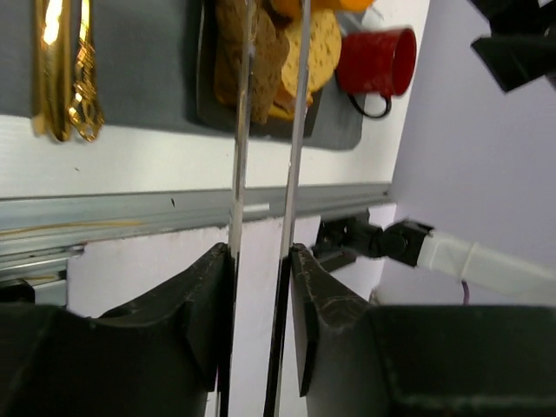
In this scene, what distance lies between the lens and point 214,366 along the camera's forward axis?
0.327ft

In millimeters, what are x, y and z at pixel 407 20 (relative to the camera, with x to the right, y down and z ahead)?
(260, -365, 643)

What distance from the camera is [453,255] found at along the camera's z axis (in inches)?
20.11

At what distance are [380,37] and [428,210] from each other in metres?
0.502

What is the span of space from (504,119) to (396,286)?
0.455 m

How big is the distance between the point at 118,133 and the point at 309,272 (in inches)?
8.70

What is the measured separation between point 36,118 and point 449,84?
80.3cm

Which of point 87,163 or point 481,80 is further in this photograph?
point 481,80

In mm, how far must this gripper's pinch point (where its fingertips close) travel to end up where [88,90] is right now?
176

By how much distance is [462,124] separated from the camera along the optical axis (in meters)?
0.753

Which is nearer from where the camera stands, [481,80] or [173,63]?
[173,63]

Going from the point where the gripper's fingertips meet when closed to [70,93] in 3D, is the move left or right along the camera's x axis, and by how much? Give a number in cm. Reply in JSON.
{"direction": "left", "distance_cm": 12.7}

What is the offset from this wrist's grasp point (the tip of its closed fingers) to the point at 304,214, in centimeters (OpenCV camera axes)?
(5.6, -1.3, 37.4)

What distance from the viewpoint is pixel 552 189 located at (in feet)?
2.218

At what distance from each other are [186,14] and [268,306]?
0.382 m

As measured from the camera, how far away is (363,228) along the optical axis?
23.79 inches

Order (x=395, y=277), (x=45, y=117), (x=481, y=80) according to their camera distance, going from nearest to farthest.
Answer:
(x=45, y=117)
(x=481, y=80)
(x=395, y=277)

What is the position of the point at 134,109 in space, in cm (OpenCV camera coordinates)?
(-10.7, -8.0, 26.5)

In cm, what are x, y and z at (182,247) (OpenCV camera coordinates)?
(-8.9, 3.5, 33.9)

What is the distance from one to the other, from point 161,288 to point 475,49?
40.2cm

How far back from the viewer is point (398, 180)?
85.3cm

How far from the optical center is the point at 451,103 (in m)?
0.760

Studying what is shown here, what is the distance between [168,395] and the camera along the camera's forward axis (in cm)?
6.5

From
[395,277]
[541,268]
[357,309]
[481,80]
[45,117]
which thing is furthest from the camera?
[395,277]

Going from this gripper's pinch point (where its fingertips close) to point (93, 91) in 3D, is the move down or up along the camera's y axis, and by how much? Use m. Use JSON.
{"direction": "up", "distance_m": 0.100}

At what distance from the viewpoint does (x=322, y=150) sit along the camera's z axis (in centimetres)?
51.5

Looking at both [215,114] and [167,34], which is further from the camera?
[215,114]
